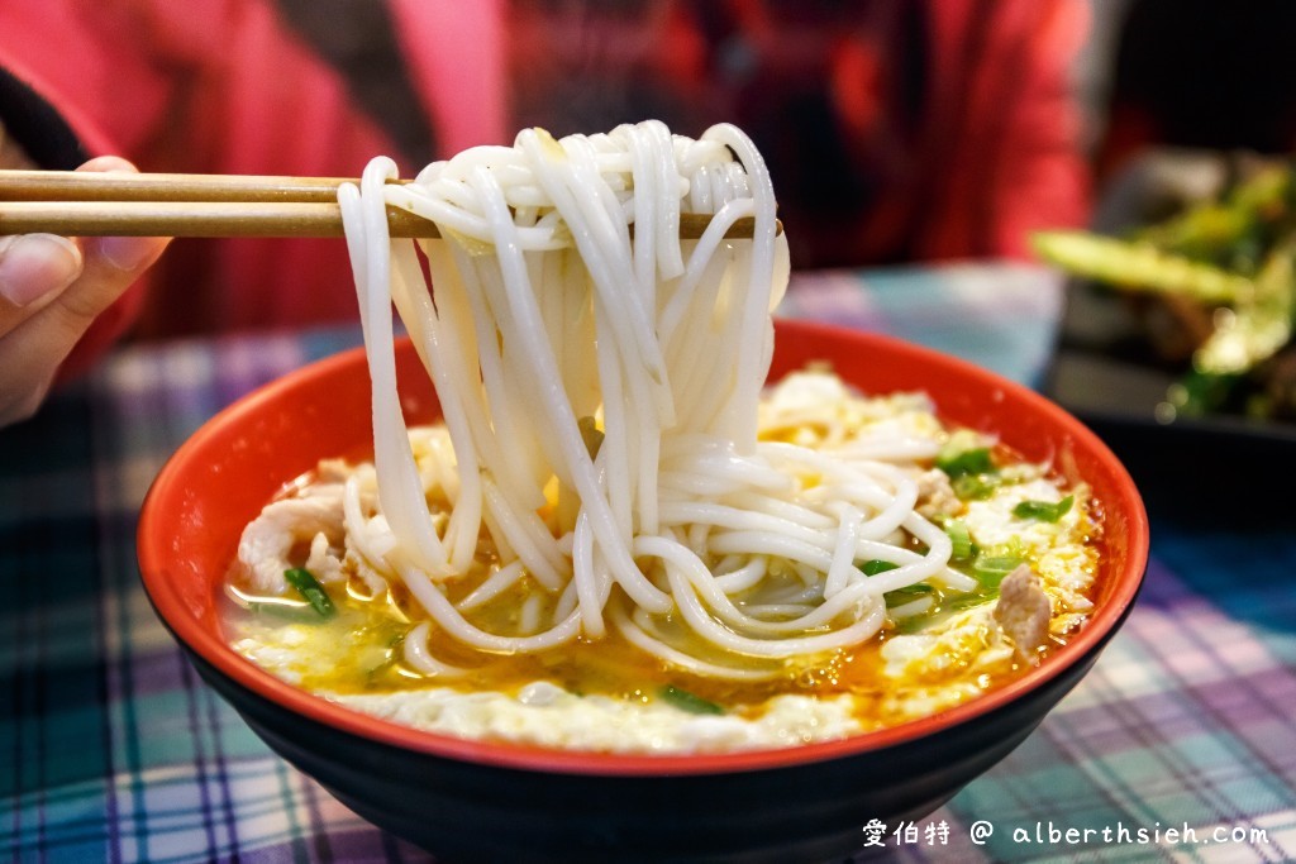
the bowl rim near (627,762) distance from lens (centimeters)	24.7
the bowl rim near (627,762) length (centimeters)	15.4
